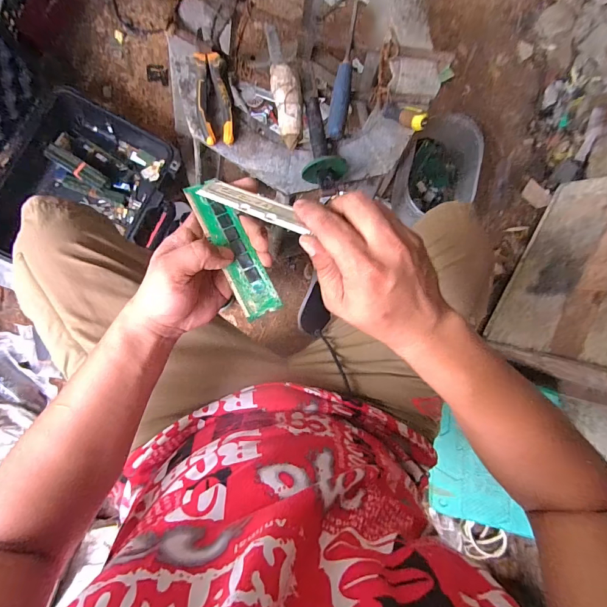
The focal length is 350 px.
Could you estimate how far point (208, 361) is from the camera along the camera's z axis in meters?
0.414

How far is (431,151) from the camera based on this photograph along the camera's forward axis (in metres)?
0.889

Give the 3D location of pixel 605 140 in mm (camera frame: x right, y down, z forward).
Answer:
(863, -468, 1011)

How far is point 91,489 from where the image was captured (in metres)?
0.289

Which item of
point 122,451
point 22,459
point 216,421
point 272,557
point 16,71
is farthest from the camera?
point 16,71

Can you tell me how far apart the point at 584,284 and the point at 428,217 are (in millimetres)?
506

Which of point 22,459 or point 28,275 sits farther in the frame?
point 28,275

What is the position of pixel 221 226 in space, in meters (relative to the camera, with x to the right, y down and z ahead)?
(-0.071, -0.067, 0.300)

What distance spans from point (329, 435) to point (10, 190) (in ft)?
2.678

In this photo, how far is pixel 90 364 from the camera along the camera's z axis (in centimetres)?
28.4

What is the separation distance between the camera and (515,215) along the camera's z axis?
937mm

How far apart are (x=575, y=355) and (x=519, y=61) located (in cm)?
81.2

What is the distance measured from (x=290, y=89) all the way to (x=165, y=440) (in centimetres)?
49.8

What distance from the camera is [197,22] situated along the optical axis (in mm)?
510

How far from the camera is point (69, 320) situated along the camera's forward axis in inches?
14.62

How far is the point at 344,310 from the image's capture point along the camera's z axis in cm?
25.9

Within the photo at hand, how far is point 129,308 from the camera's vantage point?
11.46 inches

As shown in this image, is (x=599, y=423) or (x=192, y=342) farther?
(x=599, y=423)

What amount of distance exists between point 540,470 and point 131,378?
1.102ft

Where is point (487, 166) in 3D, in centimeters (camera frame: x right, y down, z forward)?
(44.9, -33.5, 85.9)

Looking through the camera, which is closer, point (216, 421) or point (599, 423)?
point (216, 421)

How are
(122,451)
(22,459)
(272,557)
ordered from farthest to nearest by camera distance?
(122,451), (22,459), (272,557)

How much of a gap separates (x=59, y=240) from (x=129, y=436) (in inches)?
8.64
